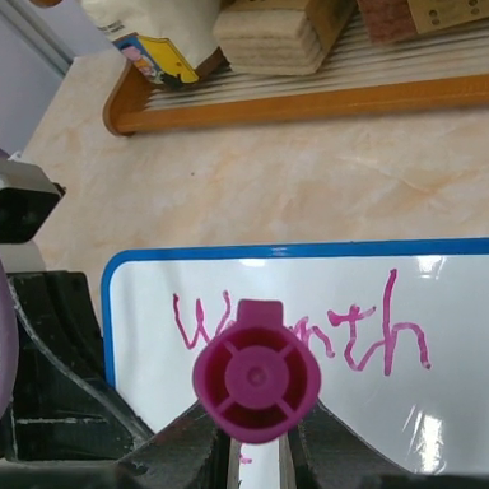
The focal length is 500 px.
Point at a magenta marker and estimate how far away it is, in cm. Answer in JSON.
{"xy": [257, 377], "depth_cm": 7.3}
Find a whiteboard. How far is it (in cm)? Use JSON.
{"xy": [475, 357], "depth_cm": 17.3}
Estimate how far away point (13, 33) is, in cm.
70.6
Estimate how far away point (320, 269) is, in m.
0.200
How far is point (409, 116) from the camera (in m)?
0.398
